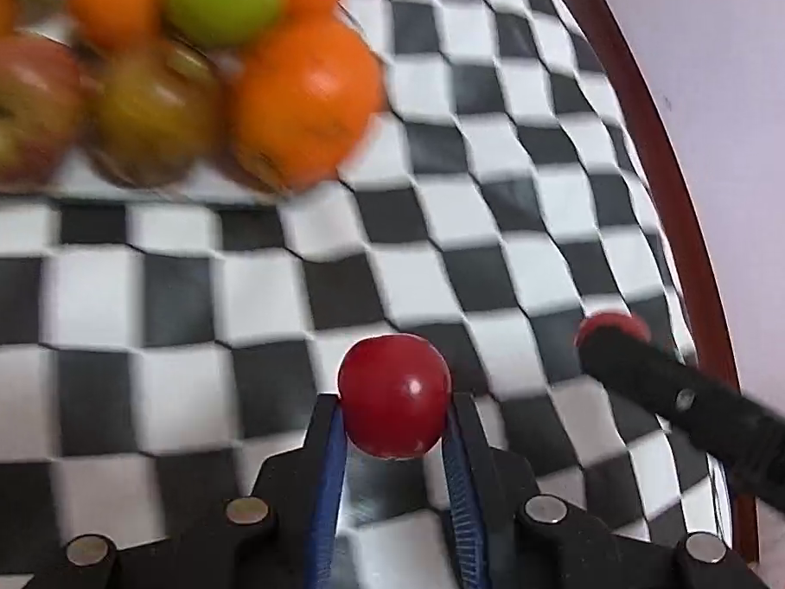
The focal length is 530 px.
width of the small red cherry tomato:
25 mm.
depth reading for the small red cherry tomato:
111 mm.
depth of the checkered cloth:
217 mm.
